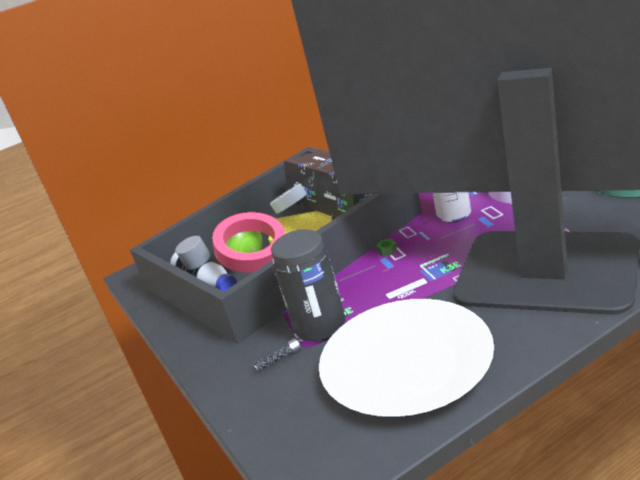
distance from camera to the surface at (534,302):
89.0 centimeters.
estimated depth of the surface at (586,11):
75.7 centimeters.
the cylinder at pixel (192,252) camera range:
107.3 centimeters.
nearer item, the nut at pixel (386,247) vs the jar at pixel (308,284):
The jar.
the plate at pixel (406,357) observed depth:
87.0 centimeters.
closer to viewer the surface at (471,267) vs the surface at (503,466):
The surface at (471,267).
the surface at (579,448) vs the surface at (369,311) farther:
The surface at (579,448).
